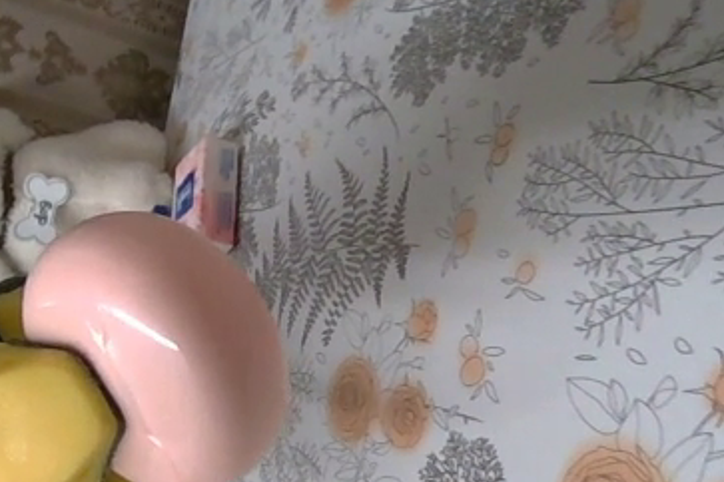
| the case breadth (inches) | 1.1 |
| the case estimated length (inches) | 1.8 |
